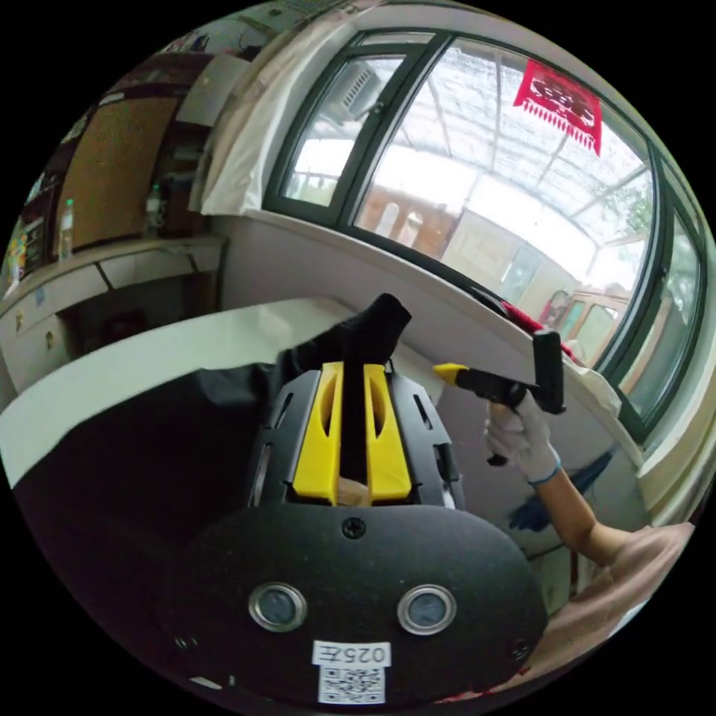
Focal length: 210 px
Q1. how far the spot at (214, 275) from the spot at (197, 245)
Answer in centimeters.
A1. 21.4

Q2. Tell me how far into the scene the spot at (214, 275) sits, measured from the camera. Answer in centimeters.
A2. 96.3

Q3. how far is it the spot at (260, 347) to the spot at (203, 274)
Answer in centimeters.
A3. 103.7

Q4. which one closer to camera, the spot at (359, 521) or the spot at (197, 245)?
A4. spot at (359, 521)

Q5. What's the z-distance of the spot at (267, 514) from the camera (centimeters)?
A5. 4.9

